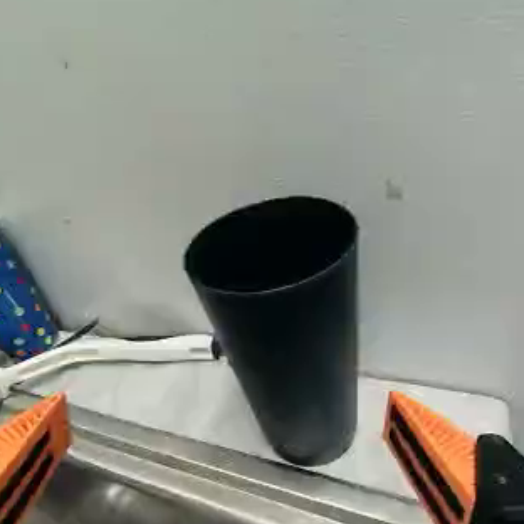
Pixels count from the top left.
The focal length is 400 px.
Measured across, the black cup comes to 7.4 centimetres.
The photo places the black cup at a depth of 25.2 centimetres.
